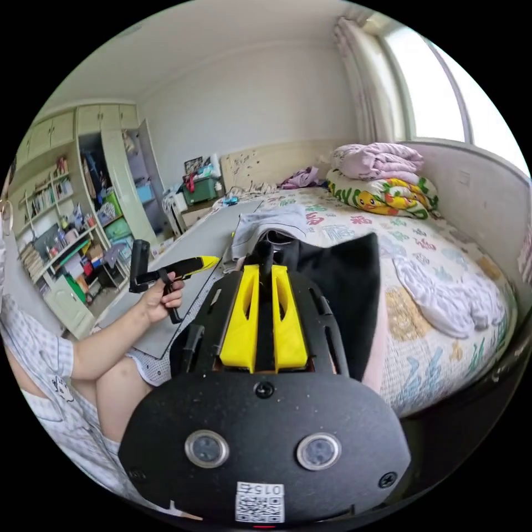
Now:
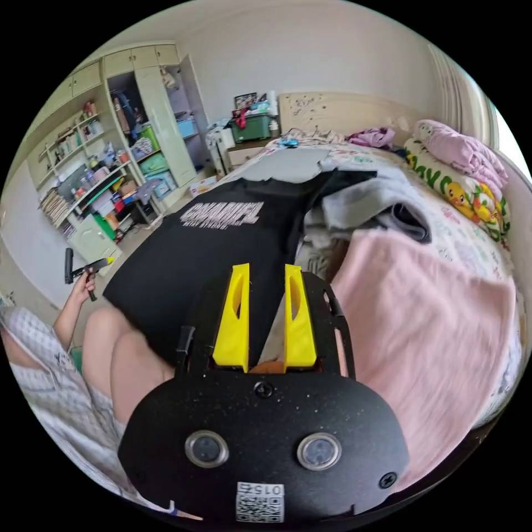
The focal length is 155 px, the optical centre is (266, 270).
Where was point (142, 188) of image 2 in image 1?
[109, 252]
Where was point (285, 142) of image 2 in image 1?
[227, 200]
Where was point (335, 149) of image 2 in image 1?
[267, 198]
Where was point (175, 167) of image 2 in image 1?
[137, 231]
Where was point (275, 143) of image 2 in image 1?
[219, 203]
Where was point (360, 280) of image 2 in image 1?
hidden
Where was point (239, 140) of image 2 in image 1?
[191, 203]
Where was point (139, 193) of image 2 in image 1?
[106, 256]
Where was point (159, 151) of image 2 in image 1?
[122, 216]
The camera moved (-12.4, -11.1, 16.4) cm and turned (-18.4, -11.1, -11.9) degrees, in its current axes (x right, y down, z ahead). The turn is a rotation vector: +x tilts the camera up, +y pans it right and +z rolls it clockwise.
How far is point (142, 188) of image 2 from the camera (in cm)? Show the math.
Same point in image 1: (109, 252)
Lens distortion: too large to triangulate
Depth by eye ≈ 129.3 cm
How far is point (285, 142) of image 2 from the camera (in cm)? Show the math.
Same point in image 1: (227, 200)
Lens distortion: too large to triangulate
Depth by eye ≈ 133.5 cm
